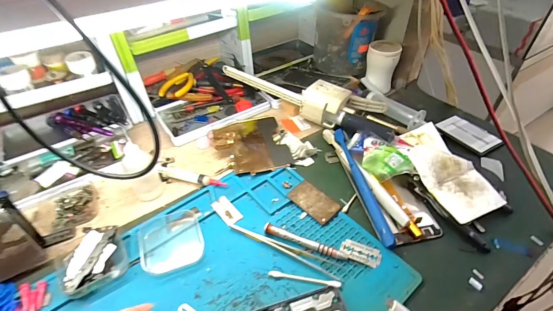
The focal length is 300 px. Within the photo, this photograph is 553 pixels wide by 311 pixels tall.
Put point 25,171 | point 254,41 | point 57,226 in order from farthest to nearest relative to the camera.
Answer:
point 254,41
point 25,171
point 57,226

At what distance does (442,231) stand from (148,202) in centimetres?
35.8

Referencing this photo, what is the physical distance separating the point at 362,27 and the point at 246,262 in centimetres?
42.1

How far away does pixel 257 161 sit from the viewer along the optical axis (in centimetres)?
42.1

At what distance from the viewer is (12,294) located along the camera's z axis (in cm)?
29.7

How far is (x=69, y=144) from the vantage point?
1.502 ft

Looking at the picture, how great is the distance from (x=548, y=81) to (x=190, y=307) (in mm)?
2252

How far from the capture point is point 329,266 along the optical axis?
0.314 metres

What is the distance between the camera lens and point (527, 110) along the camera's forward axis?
6.075 ft

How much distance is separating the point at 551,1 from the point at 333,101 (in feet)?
2.725

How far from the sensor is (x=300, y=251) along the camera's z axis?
0.326m

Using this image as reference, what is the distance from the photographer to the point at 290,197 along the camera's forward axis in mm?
377

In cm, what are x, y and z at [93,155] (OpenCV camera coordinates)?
(-26.9, 0.0, 44.6)

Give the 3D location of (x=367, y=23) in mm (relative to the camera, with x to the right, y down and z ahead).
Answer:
(153, -223, 512)

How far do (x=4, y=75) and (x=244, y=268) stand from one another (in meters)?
0.381

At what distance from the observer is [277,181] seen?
404mm

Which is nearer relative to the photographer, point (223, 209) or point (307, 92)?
point (223, 209)

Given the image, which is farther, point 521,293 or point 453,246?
point 521,293

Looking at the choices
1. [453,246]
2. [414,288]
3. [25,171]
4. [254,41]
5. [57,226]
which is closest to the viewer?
[414,288]

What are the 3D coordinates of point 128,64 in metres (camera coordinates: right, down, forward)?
(-0.218, -0.134, 0.447)

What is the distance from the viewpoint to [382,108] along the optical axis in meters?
0.486

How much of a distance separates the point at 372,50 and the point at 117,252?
1.555 ft

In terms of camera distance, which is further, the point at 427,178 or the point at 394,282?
the point at 427,178
